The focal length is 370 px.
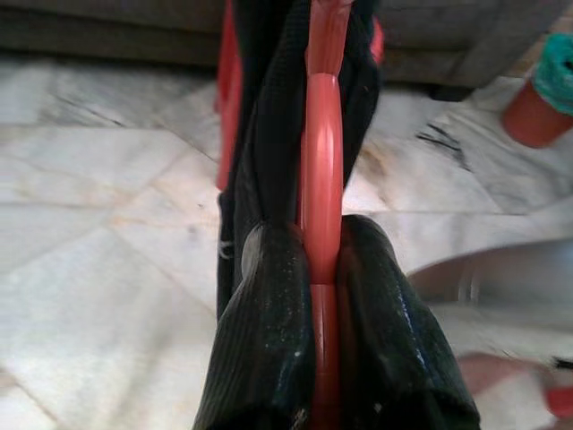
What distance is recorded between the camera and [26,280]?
0.71 meters

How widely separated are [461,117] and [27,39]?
125.1 cm

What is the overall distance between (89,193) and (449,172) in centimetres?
96.9

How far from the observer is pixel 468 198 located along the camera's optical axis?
3.384ft

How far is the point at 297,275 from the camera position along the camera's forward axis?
0.225 feet

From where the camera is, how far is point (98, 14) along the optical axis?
0.82 meters

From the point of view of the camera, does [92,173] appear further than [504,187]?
No

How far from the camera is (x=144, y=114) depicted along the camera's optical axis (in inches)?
37.11

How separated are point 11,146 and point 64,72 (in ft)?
0.82

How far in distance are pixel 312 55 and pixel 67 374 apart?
76.6 centimetres

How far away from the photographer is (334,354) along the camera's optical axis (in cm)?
6.9

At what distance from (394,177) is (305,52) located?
3.185 ft

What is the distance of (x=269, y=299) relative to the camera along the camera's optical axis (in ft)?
0.20

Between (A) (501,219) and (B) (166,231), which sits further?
(A) (501,219)

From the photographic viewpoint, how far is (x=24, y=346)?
2.159 feet

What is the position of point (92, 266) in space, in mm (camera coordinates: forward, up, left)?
(749, -105, 409)

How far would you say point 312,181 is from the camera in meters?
0.09

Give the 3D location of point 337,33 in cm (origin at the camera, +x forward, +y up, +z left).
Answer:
(9.4, 4.7, -1.3)

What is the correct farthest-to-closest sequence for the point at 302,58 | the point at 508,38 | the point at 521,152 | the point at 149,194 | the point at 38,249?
the point at 521,152
the point at 508,38
the point at 149,194
the point at 38,249
the point at 302,58

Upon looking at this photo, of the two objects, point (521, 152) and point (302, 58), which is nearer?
point (302, 58)

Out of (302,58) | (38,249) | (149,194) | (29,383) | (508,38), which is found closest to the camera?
(302,58)

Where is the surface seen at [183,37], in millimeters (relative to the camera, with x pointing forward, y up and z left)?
(896, 446, 265)

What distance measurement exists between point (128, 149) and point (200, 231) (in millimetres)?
280
